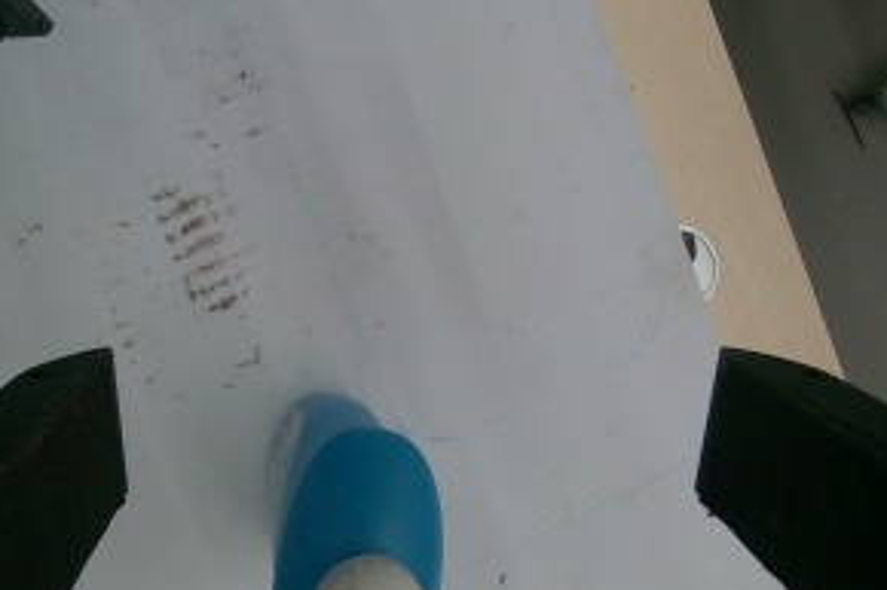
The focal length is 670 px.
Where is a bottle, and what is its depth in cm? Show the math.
Position in the image: (350, 481)
Edges: (276, 553), (441, 546)
Size in pixels = √((441 − 276)² + (553 − 546)²) = 165 px
True size ≈ 5.1 cm
Depth = focal length × true size / size in pixels = 670 × 5.1 / 165 = 20.7 cm
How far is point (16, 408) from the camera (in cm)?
7.6
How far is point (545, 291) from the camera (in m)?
0.39
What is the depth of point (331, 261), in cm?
36.9
